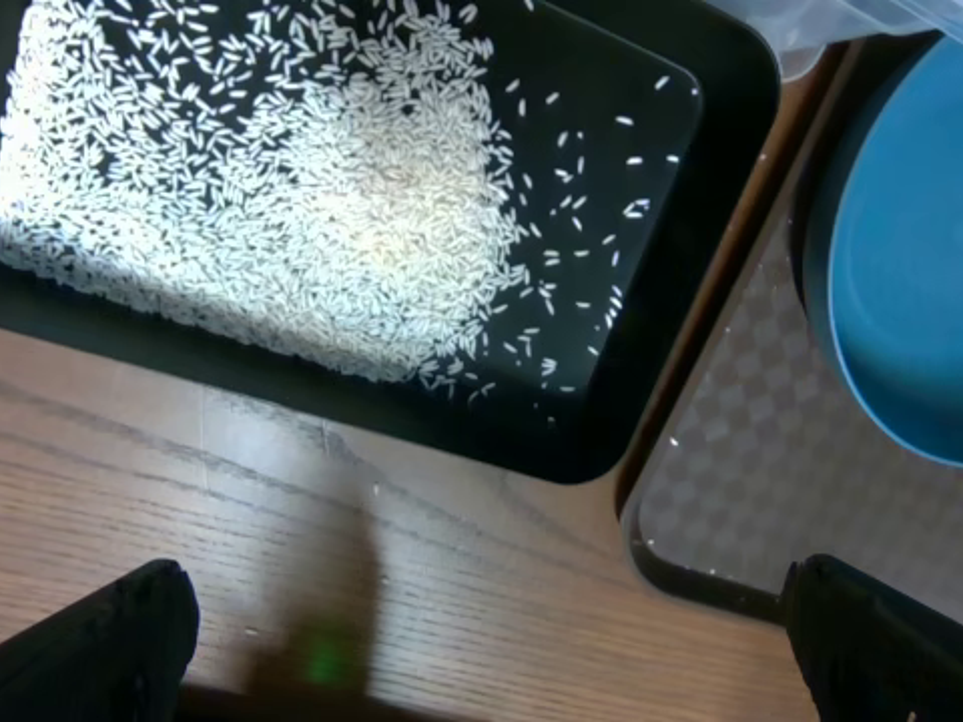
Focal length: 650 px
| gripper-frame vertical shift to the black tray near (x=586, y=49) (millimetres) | up by 70 |
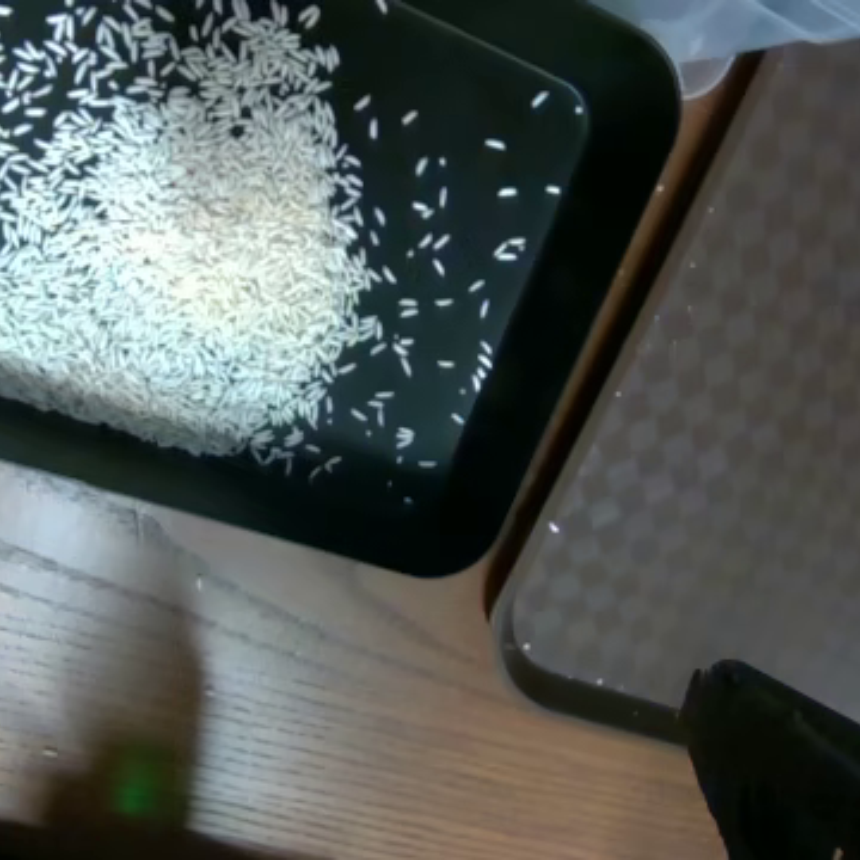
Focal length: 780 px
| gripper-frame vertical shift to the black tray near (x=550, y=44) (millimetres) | up by 75 |
